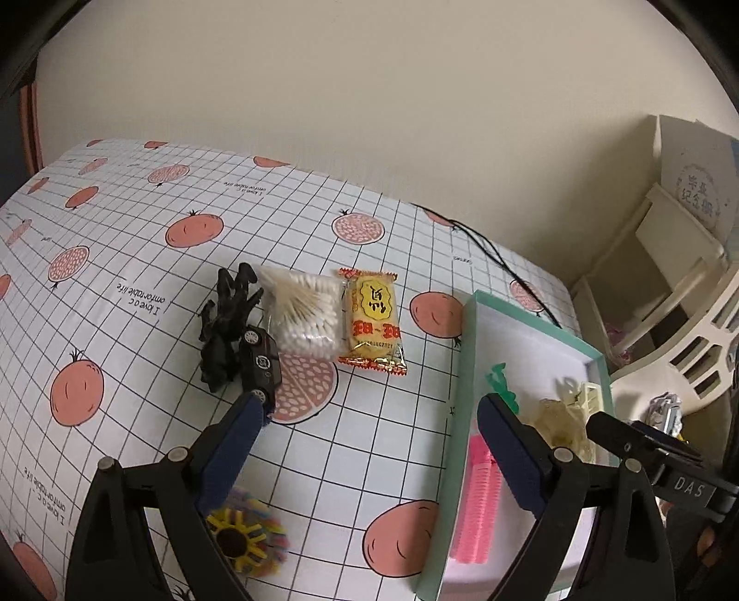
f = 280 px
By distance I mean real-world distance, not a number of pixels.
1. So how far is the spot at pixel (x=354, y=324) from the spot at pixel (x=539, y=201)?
425 millimeters
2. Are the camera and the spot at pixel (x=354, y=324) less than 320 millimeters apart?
yes
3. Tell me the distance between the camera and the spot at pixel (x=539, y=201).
411 millimeters
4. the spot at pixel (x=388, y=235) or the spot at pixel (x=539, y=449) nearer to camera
the spot at pixel (x=539, y=449)
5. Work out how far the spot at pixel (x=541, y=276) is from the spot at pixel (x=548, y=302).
61 millimeters
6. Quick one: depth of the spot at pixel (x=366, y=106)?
367 millimeters
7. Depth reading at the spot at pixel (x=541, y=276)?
416 millimeters
